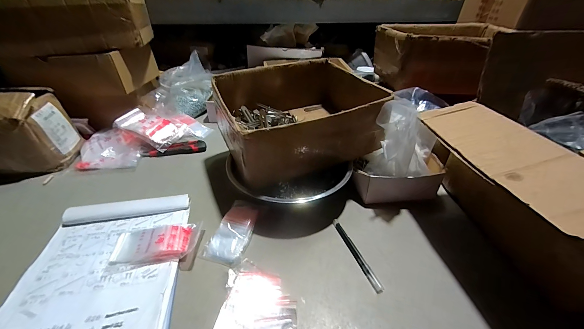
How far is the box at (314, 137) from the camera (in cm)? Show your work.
Opposite edges: (213, 98), (392, 98)
Physical size across the view ≈ 39.1 cm
Apparent size = 392 - 213 = 179 px
Focal length ≈ 250 px
Distance = focal length × physical size / apparent size = 250 × 39.1 / 179 = 54.6 cm
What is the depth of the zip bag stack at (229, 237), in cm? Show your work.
Opposite edges: (246, 203), (218, 263)
Physical size across the view ≈ 11.8 cm
Apparent size = √((246 - 218)² + (263 - 203)²) = 66 px
Distance = focal length × physical size / apparent size = 250 × 11.8 / 66 = 44.7 cm
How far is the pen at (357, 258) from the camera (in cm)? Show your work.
Opposite edges: (334, 219), (381, 292)
Physical size across the view ≈ 14.5 cm
Apparent size = √((381 - 334)² + (292 - 219)²) = 87 px
Distance = focal length × physical size / apparent size = 250 × 14.5 / 87 = 41.7 cm
